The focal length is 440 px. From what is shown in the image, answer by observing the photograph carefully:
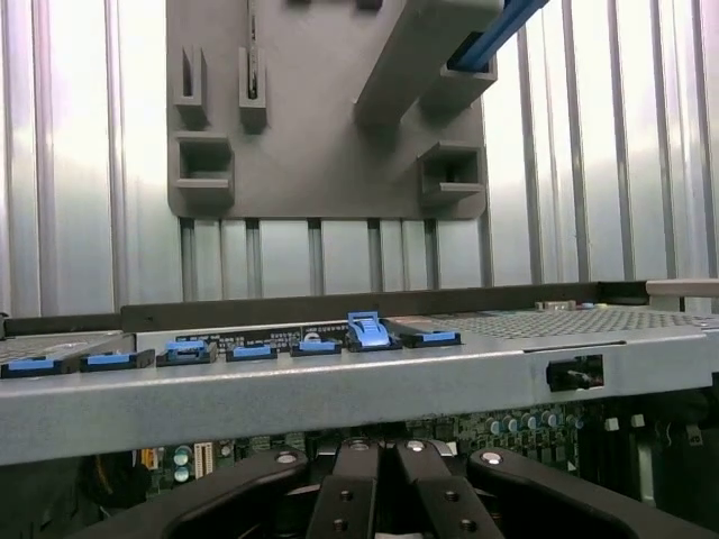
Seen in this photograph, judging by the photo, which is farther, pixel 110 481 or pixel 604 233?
pixel 604 233

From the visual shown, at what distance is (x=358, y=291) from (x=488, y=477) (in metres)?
0.20

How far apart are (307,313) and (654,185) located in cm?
29.1

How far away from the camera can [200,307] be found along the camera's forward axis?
261mm

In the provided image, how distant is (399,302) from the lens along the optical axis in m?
0.28

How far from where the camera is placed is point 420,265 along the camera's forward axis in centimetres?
30.4

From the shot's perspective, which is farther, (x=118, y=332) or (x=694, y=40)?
(x=694, y=40)

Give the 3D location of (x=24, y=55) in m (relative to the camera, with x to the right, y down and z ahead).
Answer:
(-0.197, -0.129, 0.258)

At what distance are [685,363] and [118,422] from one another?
16.9cm

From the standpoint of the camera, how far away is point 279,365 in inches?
4.96

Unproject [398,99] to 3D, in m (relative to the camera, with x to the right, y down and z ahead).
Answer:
(0.024, -0.105, 0.264)

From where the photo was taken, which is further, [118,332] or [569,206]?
[569,206]

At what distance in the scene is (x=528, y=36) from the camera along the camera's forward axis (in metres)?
0.33

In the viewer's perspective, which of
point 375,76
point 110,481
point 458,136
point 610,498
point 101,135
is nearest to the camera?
point 610,498

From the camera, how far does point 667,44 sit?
0.36 m

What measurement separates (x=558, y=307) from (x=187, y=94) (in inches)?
10.46

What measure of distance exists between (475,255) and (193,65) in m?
0.22

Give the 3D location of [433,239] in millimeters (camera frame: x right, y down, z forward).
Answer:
(52, -24, 307)

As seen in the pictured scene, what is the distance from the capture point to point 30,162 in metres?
0.26

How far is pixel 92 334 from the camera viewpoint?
0.25m

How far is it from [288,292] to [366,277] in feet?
0.17

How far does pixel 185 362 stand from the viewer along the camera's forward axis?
5.21 inches

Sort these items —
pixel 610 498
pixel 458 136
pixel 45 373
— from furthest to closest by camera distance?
pixel 458 136 > pixel 45 373 > pixel 610 498
